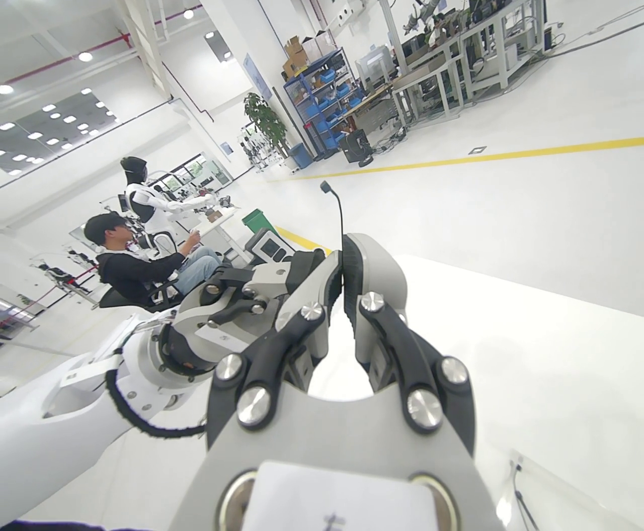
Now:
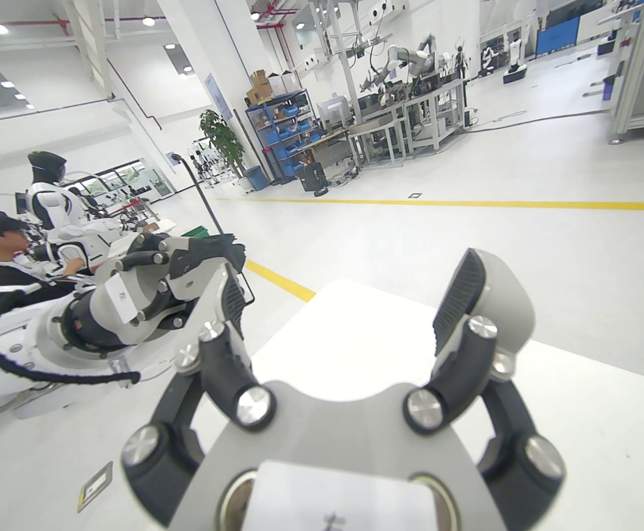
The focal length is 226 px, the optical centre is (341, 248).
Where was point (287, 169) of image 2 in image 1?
[329, 141]
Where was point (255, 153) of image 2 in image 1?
[297, 130]
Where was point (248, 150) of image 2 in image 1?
[290, 127]
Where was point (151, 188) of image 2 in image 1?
[213, 178]
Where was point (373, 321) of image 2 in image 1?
[445, 299]
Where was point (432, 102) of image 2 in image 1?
[498, 27]
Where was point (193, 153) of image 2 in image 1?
[242, 139]
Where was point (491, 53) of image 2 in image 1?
out of view
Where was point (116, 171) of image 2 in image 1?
[185, 166]
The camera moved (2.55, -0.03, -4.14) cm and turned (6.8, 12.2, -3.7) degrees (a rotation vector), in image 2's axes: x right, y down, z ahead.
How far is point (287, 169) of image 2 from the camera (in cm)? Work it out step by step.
In image 1: (329, 141)
Lens distortion: small
Without the rotation = (329, 141) rotated by (-6.8, -12.2, 3.7) degrees = (287, 168)
Parallax in y = 168 − 169 = -1 px, too small to triangulate
Depth by eye ≈ 495.1 cm
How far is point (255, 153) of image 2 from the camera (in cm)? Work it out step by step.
In image 1: (297, 130)
Lens distortion: small
Without the rotation = (297, 130) rotated by (-6.8, -12.2, 3.7) degrees = (255, 152)
Parallax in y = 152 − 153 = -1 px, too small to triangulate
Depth by eye ≈ 476.4 cm
